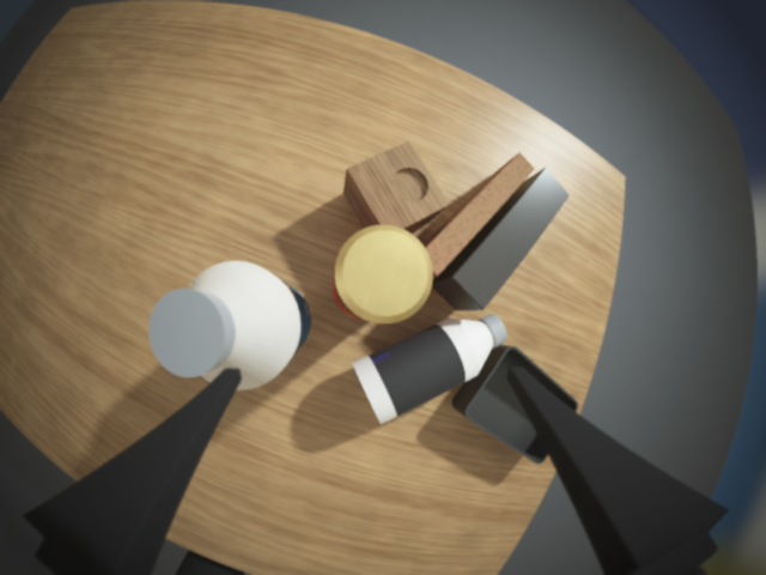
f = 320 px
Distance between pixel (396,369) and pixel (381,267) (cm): 10.7 centimeters
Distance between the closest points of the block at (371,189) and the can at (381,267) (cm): 1.3 centimeters
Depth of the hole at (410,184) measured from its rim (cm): 0.4 centimeters
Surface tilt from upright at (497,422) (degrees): 90°
